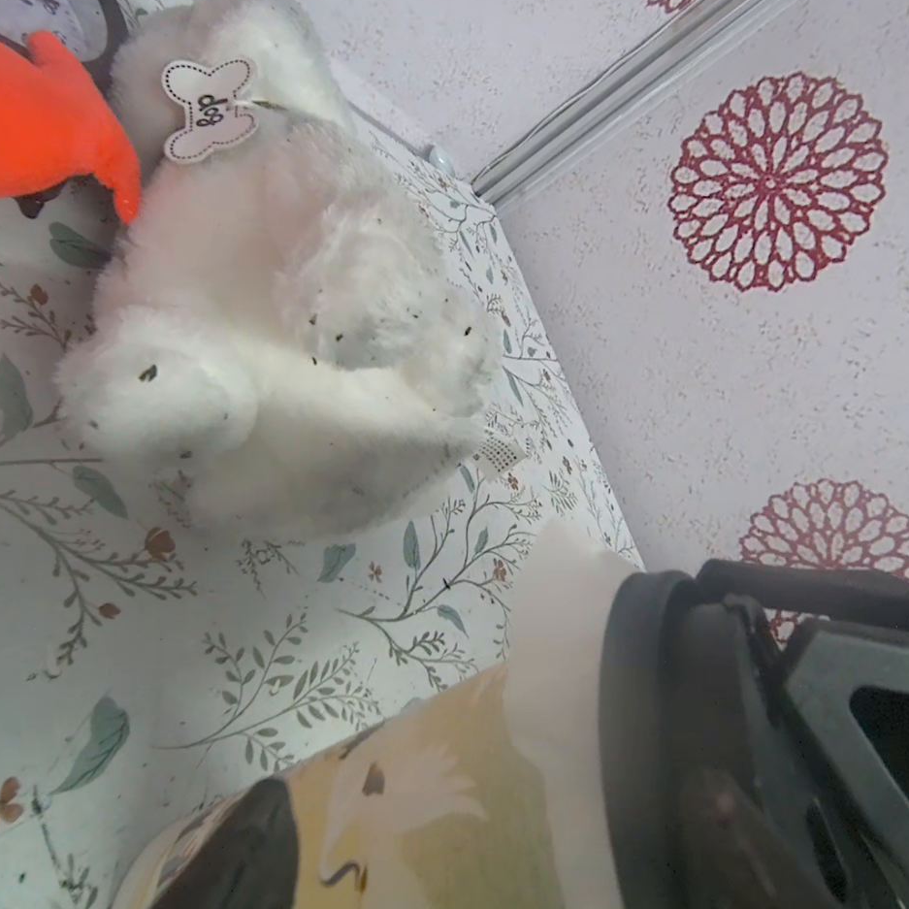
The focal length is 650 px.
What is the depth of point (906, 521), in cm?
62.3
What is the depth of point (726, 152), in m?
0.697
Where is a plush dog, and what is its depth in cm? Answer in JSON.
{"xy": [286, 364], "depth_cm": 22.1}
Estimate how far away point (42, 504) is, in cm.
20.3
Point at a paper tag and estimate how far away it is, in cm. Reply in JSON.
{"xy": [221, 117], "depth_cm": 24.0}
